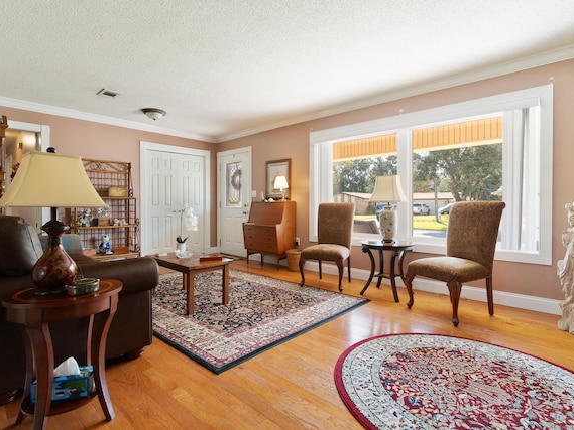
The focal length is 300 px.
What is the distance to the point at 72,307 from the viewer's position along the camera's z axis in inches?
49.4

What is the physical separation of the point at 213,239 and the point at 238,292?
10.4ft

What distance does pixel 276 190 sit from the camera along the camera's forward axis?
5212 mm

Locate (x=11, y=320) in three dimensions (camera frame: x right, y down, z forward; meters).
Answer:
(-1.09, 0.42, 1.21)

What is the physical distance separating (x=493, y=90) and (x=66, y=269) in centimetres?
387

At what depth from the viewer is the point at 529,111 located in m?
2.99

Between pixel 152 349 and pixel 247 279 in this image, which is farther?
pixel 247 279

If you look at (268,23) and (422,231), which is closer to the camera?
(268,23)

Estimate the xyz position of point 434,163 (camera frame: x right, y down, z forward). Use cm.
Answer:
(176, -61, 363)

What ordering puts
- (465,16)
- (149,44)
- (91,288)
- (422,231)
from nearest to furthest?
(91,288) < (465,16) < (149,44) < (422,231)

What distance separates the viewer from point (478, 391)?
63.5 inches

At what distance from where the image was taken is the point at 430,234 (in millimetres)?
3665

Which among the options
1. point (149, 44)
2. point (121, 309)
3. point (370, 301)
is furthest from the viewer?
point (370, 301)

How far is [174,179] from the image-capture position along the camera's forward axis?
5.78 metres

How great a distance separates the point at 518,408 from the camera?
1.48m

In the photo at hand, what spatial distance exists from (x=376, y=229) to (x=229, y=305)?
2.29 metres

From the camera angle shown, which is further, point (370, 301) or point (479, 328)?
point (370, 301)

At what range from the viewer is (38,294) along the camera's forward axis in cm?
131

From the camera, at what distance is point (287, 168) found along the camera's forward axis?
5.02 m

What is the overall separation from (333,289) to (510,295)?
177cm

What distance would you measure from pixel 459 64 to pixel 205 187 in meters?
4.77

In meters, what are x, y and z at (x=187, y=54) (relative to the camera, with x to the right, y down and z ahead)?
(-0.93, -1.50, 2.85)

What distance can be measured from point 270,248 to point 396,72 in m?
2.89
